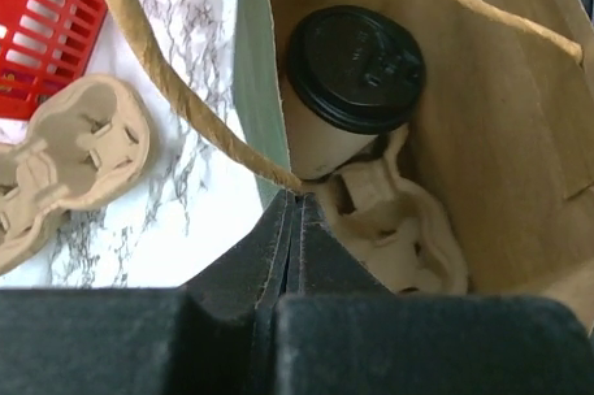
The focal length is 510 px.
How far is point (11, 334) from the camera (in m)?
0.032
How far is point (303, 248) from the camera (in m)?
0.099
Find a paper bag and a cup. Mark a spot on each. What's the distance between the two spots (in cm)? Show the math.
Paper bag: pixel (525, 147), depth ≈ 22.5 cm
Cup: pixel (351, 87), depth ≈ 29.0 cm
Offset across the image ≈ 8.0 cm
Depth offset = 29.0 - 22.5 = 6.5 cm
Total distance = sqrt(offset across the image^2 + depth offset^2) = sqrt(8.0^2 + 6.5^2) = 10.3 cm
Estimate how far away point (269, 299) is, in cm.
7.4
